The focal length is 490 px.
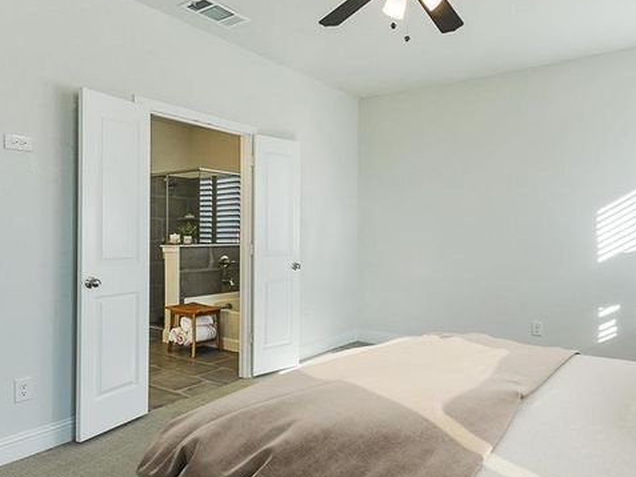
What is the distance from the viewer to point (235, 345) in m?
5.42

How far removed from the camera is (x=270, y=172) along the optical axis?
14.4ft

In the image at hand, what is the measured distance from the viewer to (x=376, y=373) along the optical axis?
1.89 meters

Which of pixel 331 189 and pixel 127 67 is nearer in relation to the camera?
pixel 127 67

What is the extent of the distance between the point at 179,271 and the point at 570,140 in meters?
4.53

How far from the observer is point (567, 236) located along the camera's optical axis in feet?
13.2

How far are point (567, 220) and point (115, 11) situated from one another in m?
3.80

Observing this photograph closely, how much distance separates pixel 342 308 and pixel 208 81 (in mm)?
2670

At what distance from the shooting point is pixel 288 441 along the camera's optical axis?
132 cm

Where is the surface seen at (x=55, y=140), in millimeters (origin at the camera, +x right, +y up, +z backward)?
(-1528, 583, -3092)

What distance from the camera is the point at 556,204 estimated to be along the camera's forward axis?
4.08 meters

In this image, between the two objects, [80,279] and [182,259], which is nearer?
[80,279]

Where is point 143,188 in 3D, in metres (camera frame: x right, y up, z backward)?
(-1.16, 0.34, -3.46)

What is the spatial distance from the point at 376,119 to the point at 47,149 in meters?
3.28

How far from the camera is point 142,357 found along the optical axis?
11.3 ft

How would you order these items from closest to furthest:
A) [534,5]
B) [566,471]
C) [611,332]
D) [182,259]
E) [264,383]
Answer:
[566,471], [264,383], [534,5], [611,332], [182,259]

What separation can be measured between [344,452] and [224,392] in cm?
279

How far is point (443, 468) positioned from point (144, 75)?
128 inches

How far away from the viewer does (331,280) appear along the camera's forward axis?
5.18 m

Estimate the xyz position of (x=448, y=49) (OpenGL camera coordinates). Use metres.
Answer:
(1.10, 1.58, -3.92)

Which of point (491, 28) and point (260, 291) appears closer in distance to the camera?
point (491, 28)

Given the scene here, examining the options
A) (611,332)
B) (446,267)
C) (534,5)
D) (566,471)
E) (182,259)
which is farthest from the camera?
(182,259)

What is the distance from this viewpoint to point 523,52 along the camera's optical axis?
3.87 m
